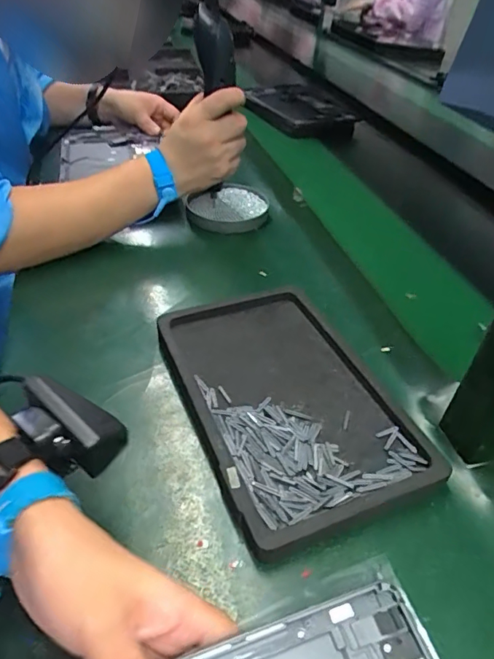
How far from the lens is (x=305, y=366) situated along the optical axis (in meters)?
0.438

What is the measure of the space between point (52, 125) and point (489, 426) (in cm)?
86.9

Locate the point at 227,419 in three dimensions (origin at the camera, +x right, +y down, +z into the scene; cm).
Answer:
(-1.5, 7.2, 38.2)

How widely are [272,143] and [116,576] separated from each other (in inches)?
30.80

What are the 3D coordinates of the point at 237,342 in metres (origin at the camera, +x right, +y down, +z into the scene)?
(-0.009, 0.012, 0.456)

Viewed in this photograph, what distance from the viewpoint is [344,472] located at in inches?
13.72

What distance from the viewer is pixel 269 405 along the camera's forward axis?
0.395 m

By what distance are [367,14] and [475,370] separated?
1.862 meters

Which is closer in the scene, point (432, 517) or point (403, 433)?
point (432, 517)

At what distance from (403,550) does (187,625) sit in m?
0.160

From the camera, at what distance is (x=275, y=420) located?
380 mm

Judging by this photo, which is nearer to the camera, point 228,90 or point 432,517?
point 432,517

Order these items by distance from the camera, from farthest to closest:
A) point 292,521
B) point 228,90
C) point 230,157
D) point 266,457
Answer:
point 230,157, point 228,90, point 266,457, point 292,521

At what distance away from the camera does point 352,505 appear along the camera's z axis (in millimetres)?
325

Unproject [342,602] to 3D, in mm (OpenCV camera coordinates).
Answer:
(51, 145, 255)

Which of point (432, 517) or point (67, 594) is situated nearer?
point (67, 594)

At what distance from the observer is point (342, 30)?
1715mm

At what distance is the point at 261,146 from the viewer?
2.711 feet

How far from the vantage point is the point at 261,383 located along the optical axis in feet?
1.368

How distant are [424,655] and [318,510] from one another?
0.101 m

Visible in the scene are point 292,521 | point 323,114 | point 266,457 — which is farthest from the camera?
point 323,114

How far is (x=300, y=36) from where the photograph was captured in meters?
1.807

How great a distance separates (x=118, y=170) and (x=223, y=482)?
1.294ft
